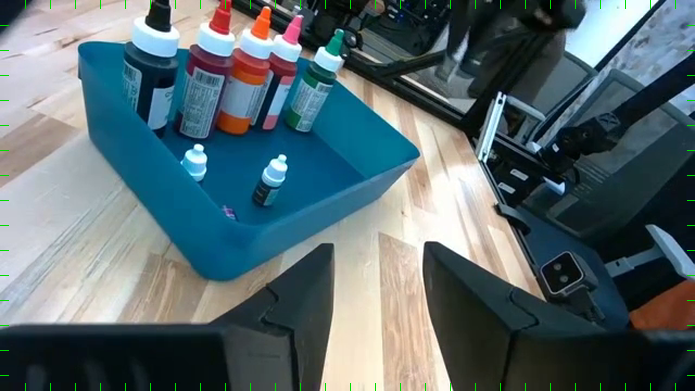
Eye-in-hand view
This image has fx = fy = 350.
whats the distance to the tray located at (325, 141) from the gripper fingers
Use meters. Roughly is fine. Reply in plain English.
0.35 m from the fingertips.
